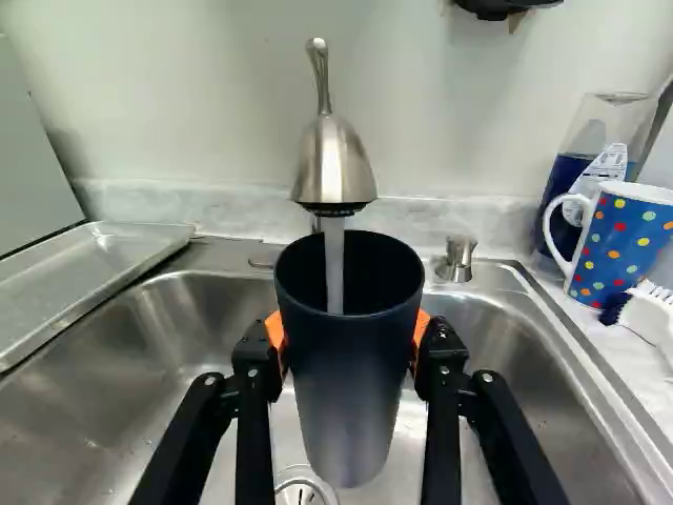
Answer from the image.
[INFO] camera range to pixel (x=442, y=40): 334 millimetres
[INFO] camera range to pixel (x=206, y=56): 375 millimetres
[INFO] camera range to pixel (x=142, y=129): 441 millimetres
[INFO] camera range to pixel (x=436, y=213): 426 millimetres
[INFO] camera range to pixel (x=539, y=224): 381 millimetres
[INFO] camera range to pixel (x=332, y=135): 147 millimetres
